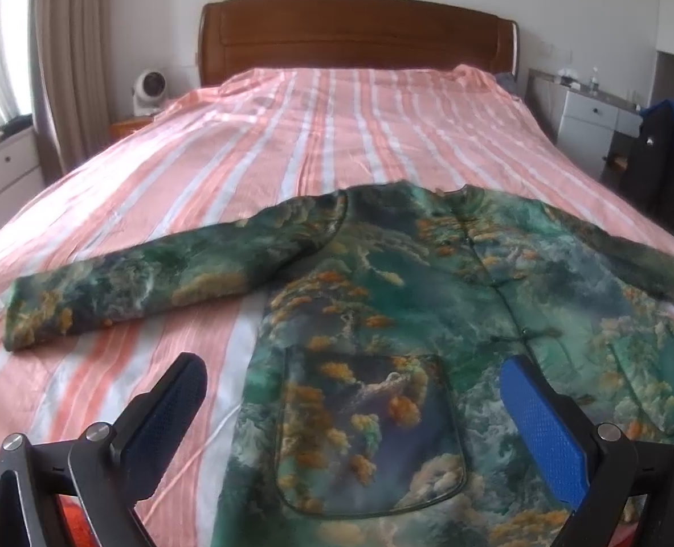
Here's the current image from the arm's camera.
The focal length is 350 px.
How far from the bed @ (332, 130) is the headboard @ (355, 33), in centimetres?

approx 95.9 cm

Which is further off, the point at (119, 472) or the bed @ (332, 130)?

The bed @ (332, 130) sits farther back.

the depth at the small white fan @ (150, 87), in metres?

Close to 1.646 m.

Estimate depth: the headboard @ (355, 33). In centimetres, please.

The camera is 155.1 cm from the headboard @ (355, 33).

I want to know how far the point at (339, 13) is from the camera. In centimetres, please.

Depth: 149.4 cm.

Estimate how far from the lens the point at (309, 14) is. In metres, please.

I'd estimate 1.496 m.

